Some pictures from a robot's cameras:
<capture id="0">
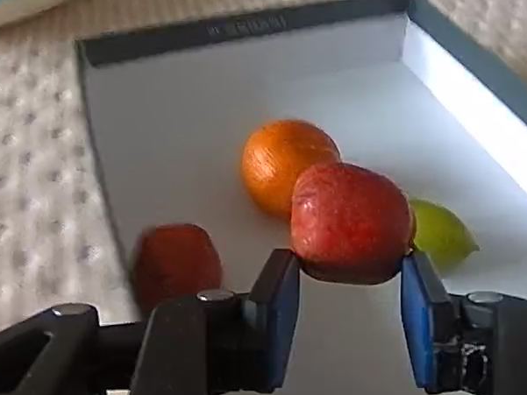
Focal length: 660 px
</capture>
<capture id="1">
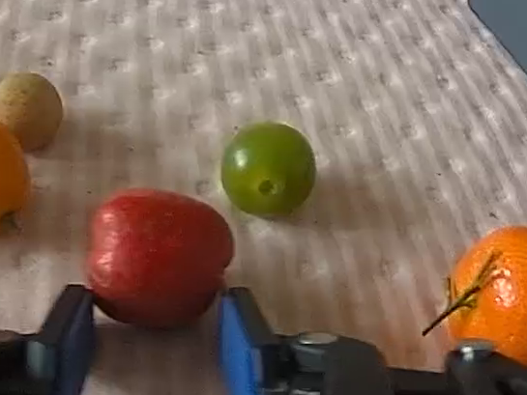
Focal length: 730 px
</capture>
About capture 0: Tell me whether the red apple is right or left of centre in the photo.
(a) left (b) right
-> b
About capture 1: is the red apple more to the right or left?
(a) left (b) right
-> a
